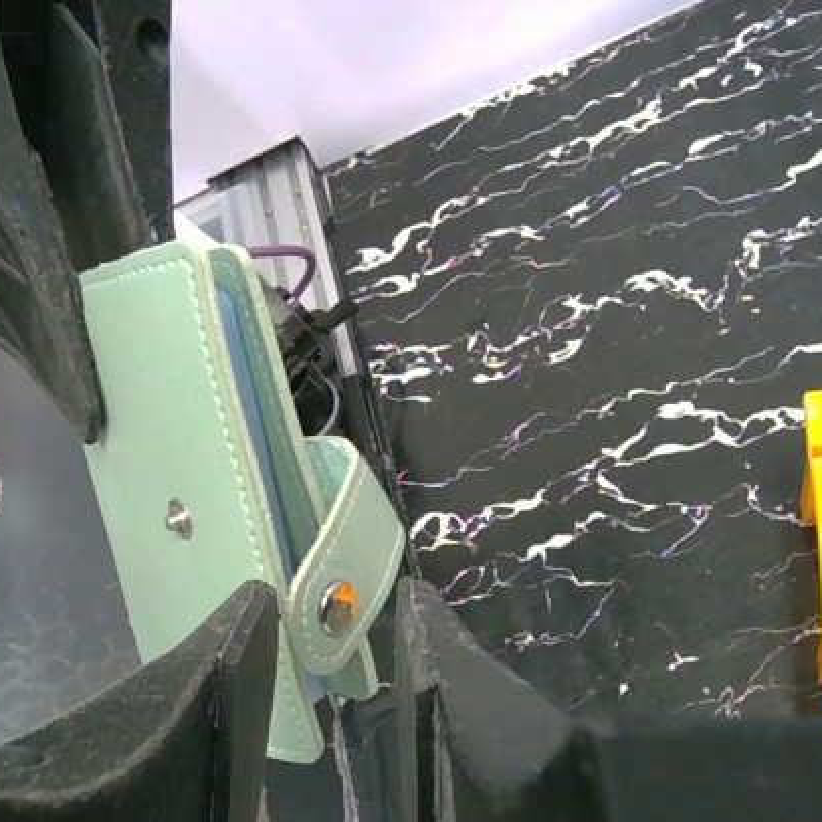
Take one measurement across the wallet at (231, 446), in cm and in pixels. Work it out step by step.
Real size ≈ 10.3 cm
Edge pixels: (176, 241), (315, 758)
Size in pixels = √((315 - 176)² + (758 - 241)²) = 535 px
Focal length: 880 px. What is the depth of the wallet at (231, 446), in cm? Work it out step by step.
Distance from the camera = focal length · real size / size in pixels = 880 · 10.3 / 535 = 16.9 cm
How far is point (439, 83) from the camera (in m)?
0.765
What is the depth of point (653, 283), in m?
0.596
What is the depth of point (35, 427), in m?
0.769
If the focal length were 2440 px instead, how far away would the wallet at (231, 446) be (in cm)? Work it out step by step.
Distance from the camera = focal length · real size / size in pixels = 2440 · 10.3 / 535 = 47.0 cm
